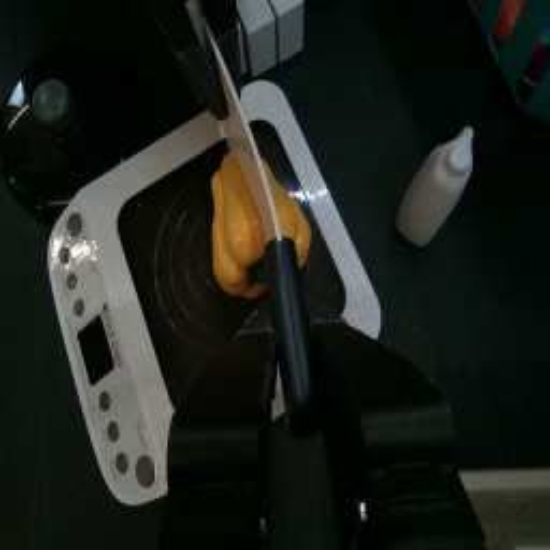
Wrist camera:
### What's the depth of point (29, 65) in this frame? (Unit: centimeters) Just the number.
29

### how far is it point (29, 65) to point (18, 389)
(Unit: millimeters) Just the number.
205

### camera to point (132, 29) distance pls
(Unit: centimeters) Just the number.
30

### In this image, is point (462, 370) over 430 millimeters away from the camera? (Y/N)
N

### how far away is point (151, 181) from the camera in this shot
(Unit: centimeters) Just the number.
24

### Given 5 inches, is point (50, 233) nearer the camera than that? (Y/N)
N

